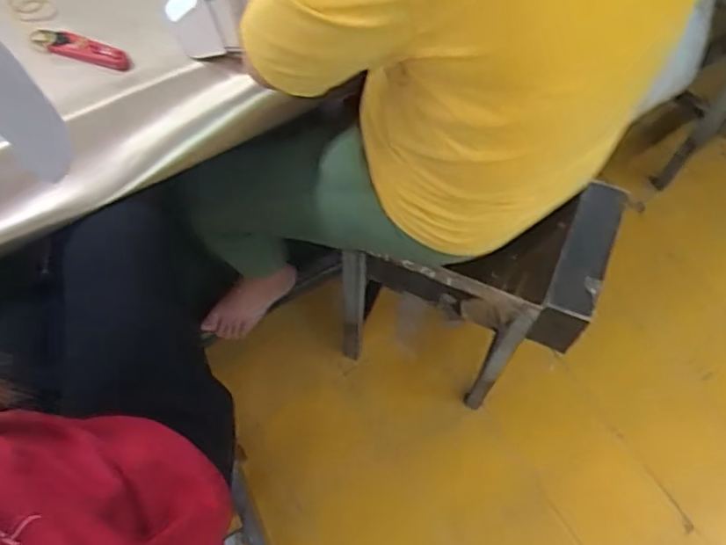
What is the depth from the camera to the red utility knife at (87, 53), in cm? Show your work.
Opposite edges: (29, 34), (132, 63)
True size across the view ≈ 12.0 cm
Size in the image = √((132 - 29)² + (63 - 34)²) = 107 px
Focal length ≈ 650 px
Depth = focal length · true size / size in the image = 650 · 12.0 / 107 = 72.9 cm
